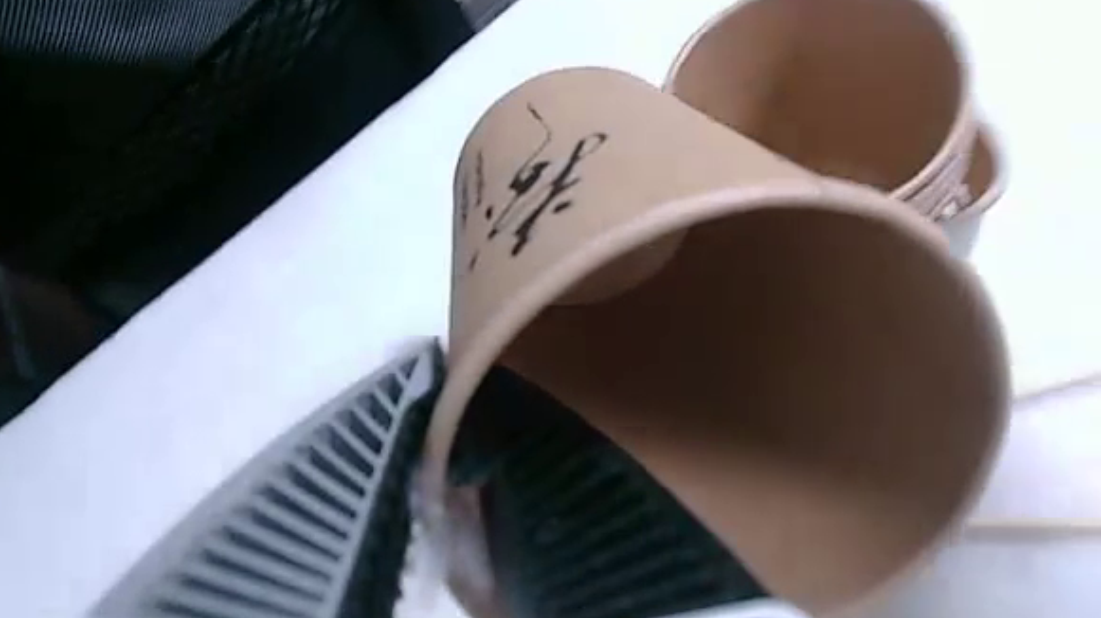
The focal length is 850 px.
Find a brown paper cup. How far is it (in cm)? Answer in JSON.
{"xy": [838, 71], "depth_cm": 25.5}
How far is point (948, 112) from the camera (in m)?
0.220
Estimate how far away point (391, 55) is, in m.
0.843
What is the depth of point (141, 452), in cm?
47.7
